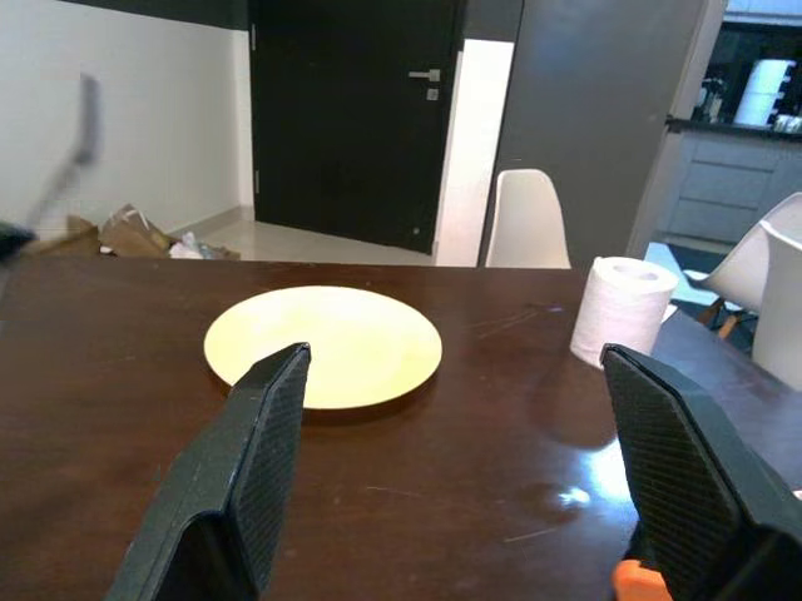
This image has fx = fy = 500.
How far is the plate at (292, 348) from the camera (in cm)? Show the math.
Physical span ≈ 21.0 cm
Edge pixels: (204, 348), (441, 348)
Span in pixels = 441 - 204 = 237 px
Distance from the camera = focal length × physical span / span in pixels = 500 × 21.0 / 237 = 44.3 cm
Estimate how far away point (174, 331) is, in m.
0.48
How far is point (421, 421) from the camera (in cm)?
39.7
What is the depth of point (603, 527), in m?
0.32
